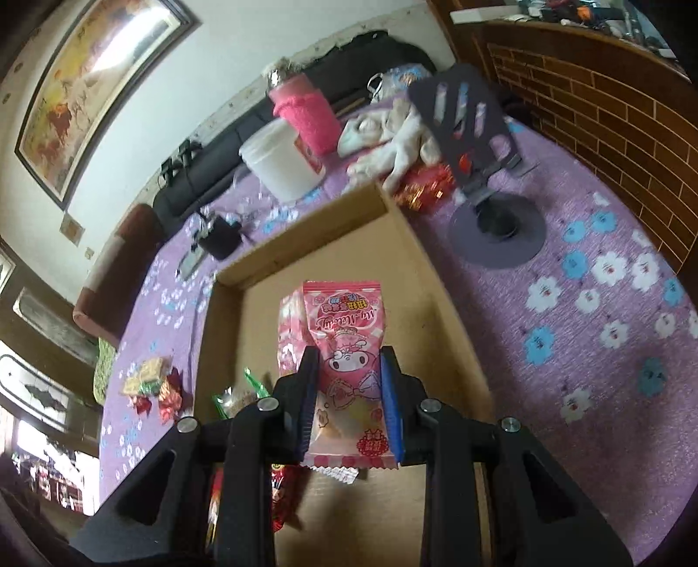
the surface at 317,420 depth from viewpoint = 99 millimetres
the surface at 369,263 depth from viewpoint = 225 millimetres
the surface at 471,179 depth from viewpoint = 141 millimetres
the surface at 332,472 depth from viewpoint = 131 millimetres
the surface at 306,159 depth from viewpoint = 331 millimetres
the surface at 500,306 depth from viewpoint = 152 millimetres
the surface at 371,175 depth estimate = 276 millimetres
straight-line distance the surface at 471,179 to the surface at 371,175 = 154 millimetres
